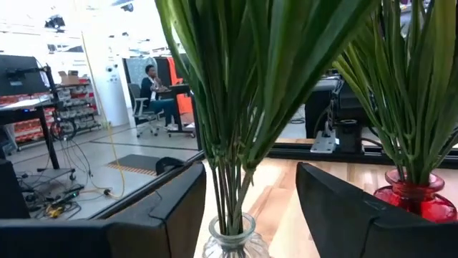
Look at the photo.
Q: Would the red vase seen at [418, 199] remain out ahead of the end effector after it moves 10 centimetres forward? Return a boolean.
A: false
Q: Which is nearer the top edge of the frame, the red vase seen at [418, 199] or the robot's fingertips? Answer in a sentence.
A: The robot's fingertips are nearer the top of the frame than the red vase seen at [418, 199].
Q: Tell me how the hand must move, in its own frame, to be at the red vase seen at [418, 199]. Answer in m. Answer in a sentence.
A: The fingertips will meet the red vase seen at [418, 199] after a gripper-frame move of 0.125 metres right, 0.047 metres down and 0.043 metres forward.
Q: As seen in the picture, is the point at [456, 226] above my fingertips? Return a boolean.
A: False.
